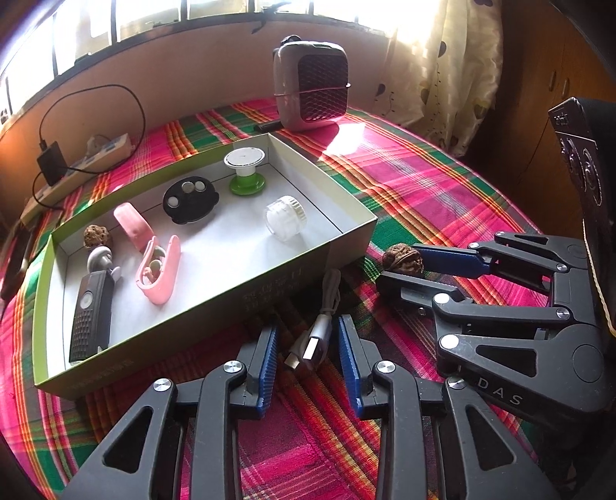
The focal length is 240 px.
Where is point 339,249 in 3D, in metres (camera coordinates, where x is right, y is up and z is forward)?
(0.018, 0.007, 0.133)

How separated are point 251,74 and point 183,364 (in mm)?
528

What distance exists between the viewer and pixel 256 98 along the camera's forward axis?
42.5cm

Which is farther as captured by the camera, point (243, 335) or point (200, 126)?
point (200, 126)

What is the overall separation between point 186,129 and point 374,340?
415mm

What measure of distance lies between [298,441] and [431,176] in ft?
0.951

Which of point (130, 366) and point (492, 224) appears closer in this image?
point (130, 366)

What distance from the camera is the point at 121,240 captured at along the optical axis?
0.158 meters

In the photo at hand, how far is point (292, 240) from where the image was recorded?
0.548ft

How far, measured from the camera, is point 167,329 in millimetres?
92

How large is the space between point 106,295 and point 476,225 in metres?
0.321

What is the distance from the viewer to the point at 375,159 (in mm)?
256

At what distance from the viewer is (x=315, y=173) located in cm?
17.1

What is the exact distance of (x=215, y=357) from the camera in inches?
4.51

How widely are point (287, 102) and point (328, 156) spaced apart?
9.7 cm

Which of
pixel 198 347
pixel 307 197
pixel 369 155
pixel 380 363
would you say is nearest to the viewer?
pixel 380 363

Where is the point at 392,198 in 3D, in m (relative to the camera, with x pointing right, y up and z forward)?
(0.079, 0.059, 0.207)

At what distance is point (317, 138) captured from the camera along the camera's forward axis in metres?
0.285

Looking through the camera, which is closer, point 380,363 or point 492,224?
point 380,363

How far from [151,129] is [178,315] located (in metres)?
0.457

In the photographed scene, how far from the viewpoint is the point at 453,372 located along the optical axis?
7.3cm

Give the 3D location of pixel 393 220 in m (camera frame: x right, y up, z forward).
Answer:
(0.072, 0.034, 0.188)

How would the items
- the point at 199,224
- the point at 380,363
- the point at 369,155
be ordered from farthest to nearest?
1. the point at 369,155
2. the point at 199,224
3. the point at 380,363
